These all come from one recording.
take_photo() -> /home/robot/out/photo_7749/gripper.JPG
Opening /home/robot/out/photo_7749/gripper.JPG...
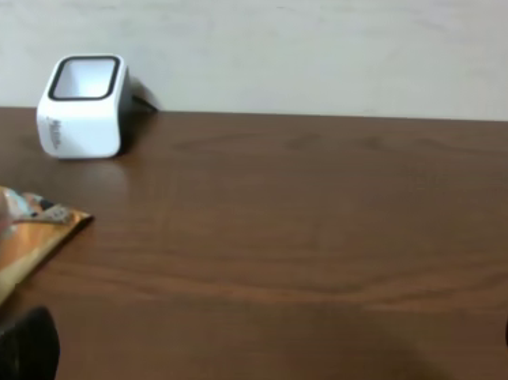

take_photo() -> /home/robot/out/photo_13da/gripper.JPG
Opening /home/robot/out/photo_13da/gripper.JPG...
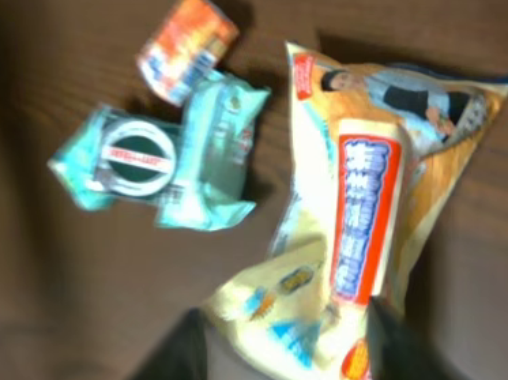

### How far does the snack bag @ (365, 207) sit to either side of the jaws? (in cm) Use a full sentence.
The left-right offset of the snack bag @ (365, 207) with respect to the end effector is 4.5 centimetres to the right.

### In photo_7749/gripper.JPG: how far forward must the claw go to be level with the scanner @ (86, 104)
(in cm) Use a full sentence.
The along-axis distance from the fingertips to the scanner @ (86, 104) works out to 38.6 centimetres.

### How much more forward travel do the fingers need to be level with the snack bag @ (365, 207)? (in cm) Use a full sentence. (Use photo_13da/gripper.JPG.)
For the fingertips to be even with the snack bag @ (365, 207), the arm must advance 12.0 centimetres.

